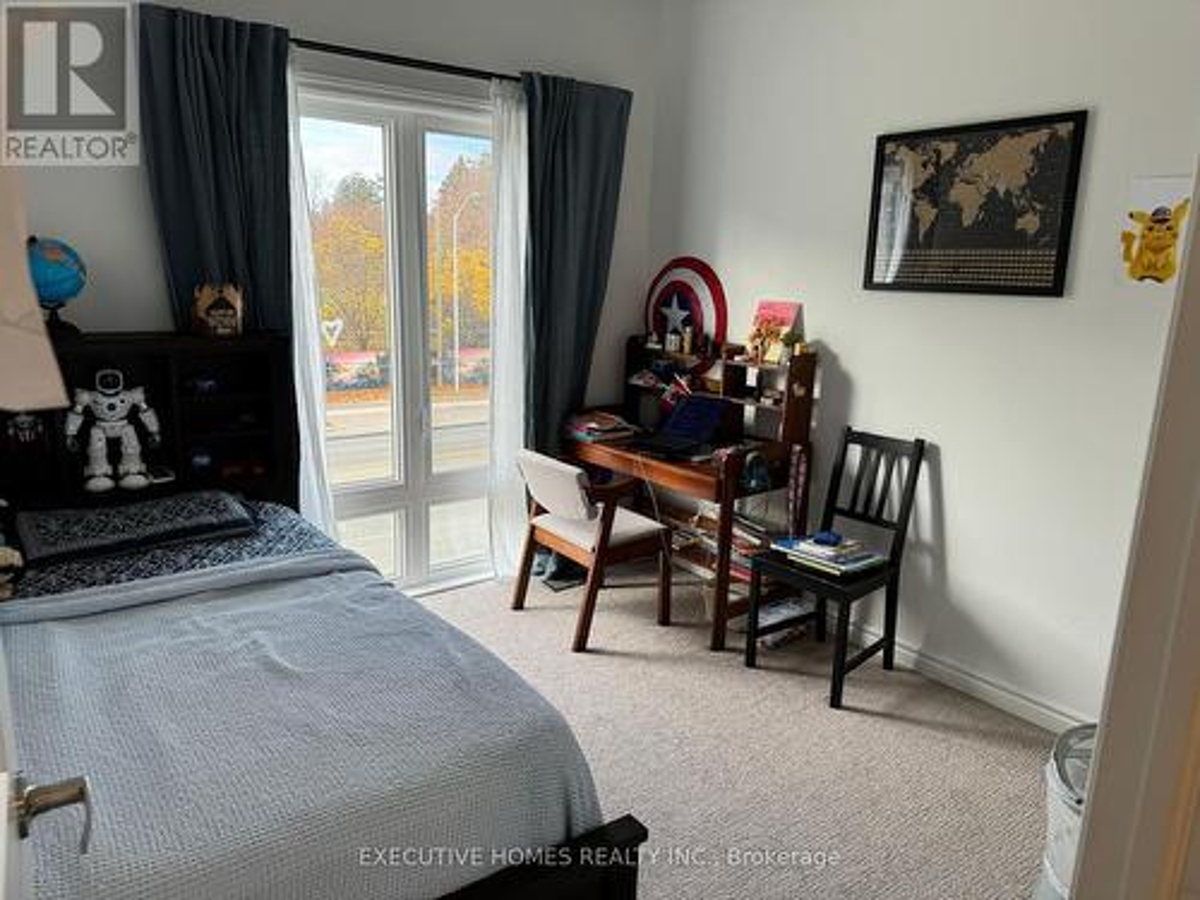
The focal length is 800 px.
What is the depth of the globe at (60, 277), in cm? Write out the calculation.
Edges: (54, 238), (54, 310)
Physical span ≈ 21.2 cm
Span in pixels = 310 − 238 = 72 px
Depth = focal length × physical span ÷ span in pixels = 800 × 21.2 ÷ 72 = 235.6 cm
